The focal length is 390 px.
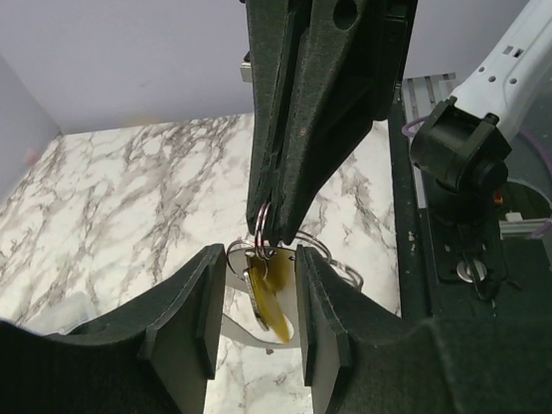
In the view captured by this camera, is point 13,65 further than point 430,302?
Yes

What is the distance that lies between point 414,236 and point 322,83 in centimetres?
39.7

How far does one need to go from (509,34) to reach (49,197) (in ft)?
2.416

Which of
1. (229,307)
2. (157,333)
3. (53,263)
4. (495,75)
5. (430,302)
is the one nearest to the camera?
(157,333)

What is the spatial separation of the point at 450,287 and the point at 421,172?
18.4 cm

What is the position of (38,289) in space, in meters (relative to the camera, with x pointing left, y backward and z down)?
(0.343, -0.559, 0.118)

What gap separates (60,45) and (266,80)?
0.753m

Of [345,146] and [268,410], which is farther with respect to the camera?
[268,410]

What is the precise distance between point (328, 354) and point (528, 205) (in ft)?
1.608

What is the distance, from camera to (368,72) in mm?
156

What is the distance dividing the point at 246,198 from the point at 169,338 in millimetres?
512

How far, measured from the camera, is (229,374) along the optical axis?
0.412 meters

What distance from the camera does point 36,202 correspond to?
704 mm

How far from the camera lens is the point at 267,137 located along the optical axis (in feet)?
0.453

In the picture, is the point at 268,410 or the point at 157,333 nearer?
the point at 157,333

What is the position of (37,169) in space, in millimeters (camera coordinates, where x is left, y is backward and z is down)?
(482, -782, -75)

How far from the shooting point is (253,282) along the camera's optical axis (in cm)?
14.9

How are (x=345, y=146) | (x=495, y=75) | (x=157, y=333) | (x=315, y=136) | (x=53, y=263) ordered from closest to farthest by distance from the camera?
1. (x=157, y=333)
2. (x=315, y=136)
3. (x=345, y=146)
4. (x=495, y=75)
5. (x=53, y=263)

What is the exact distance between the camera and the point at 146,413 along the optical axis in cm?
6.6

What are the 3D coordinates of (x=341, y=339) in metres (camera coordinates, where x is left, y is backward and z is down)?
(-0.011, -0.065, 0.022)

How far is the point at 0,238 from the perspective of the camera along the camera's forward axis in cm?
65.9

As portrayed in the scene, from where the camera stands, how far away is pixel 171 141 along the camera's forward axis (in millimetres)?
735

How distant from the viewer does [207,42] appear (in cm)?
68.4
